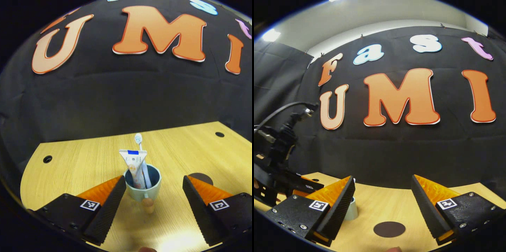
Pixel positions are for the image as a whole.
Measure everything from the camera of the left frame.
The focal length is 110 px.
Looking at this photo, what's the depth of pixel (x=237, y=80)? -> 37.0cm
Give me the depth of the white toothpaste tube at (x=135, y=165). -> 19.0cm
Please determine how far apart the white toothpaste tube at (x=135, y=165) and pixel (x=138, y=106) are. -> 34.4cm
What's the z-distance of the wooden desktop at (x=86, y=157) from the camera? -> 45.1cm
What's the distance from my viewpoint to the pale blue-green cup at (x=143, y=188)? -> 20.1cm
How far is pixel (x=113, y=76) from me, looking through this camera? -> 39.4cm
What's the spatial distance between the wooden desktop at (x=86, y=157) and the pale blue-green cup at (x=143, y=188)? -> 32.6cm
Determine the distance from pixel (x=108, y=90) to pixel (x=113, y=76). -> 6.8cm
